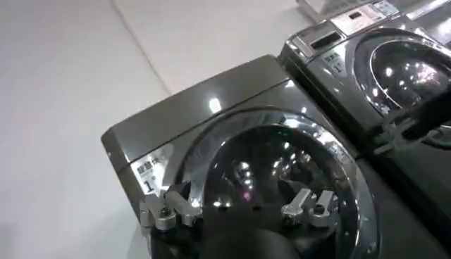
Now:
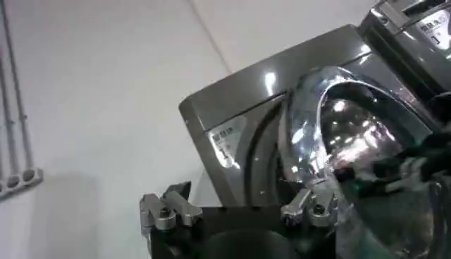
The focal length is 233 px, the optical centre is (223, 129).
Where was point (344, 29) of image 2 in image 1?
[264, 59]
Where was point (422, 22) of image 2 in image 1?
[326, 54]
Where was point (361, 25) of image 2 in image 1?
[280, 55]
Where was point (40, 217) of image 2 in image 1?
out of view
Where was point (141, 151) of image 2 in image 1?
[71, 187]
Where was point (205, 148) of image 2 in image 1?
[129, 181]
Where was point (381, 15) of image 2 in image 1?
[295, 47]
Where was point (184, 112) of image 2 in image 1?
[107, 143]
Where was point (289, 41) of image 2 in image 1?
[228, 67]
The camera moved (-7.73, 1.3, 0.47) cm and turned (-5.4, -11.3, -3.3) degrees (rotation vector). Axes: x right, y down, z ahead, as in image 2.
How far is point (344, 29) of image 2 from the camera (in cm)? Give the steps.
Match in image 1: (264, 59)
Lens distortion: small
Without the rotation = (264, 59) rotated by (5.4, 11.3, 3.3) degrees = (321, 33)
Disparity in x = 321 - 344 = -23 px
Pixels from centre = 321 - 223 = 98 px
Depth = (focal length * move right - pixels from centre * move ahead) / disparity = (233 * (-7.73) - 98 * 0.47) / (-23) = (-1801.09 - 46.06) / (-23) = -1847.15 / (-23) = 80.3 cm
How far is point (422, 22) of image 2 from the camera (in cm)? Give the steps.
Match in image 1: (326, 54)
Lens distortion: small
Without the rotation = (326, 54) rotated by (5.4, 11.3, 3.3) degrees = (398, 26)
Disparity in x = 398 - 422 = -24 px
Pixels from centre = 398 - 223 = 175 px
Depth = (focal length * move right - pixels from centre * move ahead) / disparity = (233 * (-7.73) - 175 * 0.47) / (-24) = (-1801.09 - 82.25) / (-24) = -1883.34 / (-24) = 78.5 cm
